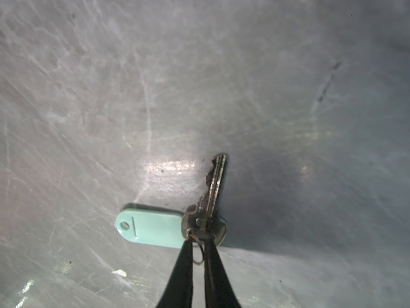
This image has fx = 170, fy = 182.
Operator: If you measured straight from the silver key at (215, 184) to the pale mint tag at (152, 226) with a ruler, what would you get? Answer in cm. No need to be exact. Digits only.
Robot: 5
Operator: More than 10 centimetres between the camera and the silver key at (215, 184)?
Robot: no
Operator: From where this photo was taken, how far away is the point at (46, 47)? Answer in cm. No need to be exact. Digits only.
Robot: 8
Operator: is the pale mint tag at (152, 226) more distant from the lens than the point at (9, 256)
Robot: no
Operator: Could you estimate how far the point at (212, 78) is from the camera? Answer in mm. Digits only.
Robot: 69
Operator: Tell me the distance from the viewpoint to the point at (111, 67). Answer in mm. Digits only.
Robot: 75
